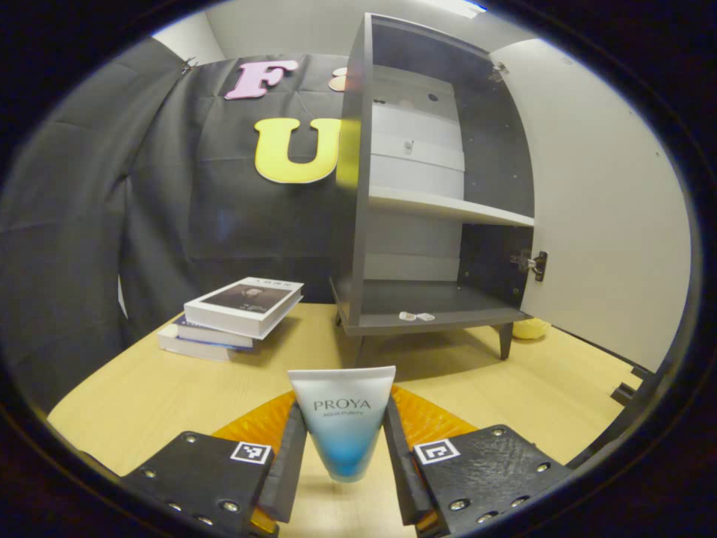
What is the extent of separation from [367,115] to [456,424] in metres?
0.389

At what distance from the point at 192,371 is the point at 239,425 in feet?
1.302

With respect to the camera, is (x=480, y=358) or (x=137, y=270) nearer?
(x=480, y=358)

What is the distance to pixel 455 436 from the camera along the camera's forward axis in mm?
69

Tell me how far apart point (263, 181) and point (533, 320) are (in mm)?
989

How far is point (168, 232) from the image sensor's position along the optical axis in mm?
661

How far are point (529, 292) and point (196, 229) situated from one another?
1.005m

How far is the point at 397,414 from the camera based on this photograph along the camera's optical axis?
9.7 cm

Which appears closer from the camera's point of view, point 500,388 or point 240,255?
point 500,388

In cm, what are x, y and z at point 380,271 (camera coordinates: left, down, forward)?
(-6.0, 0.8, 63.9)

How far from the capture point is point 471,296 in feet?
1.708

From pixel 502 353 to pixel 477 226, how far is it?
38.5 cm

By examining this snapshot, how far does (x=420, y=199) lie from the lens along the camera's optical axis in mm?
330

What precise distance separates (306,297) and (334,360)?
404 mm

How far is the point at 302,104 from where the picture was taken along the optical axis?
0.751 metres

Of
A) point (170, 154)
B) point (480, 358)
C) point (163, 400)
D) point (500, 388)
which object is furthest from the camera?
point (170, 154)

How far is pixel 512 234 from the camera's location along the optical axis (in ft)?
1.525

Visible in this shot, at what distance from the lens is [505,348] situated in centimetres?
44.4

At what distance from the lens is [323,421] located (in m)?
0.104

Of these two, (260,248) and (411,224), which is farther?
(260,248)

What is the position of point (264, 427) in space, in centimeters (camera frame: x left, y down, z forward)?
(4.1, 8.3, 8.0)

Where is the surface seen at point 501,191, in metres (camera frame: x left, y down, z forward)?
(-0.375, -0.227, 0.508)

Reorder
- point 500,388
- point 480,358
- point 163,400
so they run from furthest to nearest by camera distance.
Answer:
point 480,358 > point 500,388 > point 163,400
